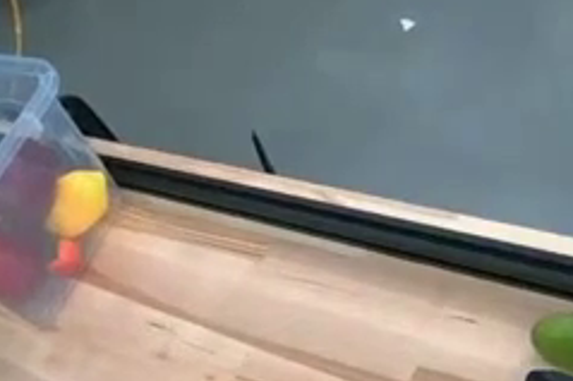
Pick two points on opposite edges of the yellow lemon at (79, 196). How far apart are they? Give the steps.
True span ~ 5.4 cm
Edge pixels: (79, 171), (79, 236)
Apparent span = 236 - 171 = 65 px
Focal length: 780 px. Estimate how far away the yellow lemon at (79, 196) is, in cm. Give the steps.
Depth = focal length * true span / apparent span = 780 * 5.4 / 65 = 64.8 cm
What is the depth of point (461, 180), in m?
1.58
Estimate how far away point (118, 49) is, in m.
2.38
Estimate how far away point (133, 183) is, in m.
0.70
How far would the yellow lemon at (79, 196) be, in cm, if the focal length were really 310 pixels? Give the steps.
Depth = focal length * true span / apparent span = 310 * 5.4 / 65 = 25.8 cm
